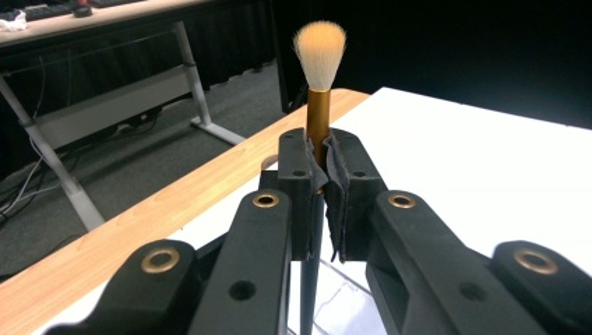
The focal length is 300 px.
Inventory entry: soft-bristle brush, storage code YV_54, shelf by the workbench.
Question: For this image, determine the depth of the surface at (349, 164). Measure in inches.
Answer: 3.5 in

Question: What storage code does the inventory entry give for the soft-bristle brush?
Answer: The storage code is YV_54.

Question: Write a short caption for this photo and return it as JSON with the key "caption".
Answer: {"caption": "A black gripper holding a brush with its pale bristles pointing up"}

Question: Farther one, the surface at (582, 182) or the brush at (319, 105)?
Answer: the surface at (582, 182)

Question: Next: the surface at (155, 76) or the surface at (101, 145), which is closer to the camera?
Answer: the surface at (155, 76)

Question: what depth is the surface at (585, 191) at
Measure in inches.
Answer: 11.6 in

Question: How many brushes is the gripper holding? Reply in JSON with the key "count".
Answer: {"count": 1}

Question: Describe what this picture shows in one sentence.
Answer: A black robotic gripper holds a soft-bristled brush upright above a white-topped table with a wooden edge, with another desk in the background.

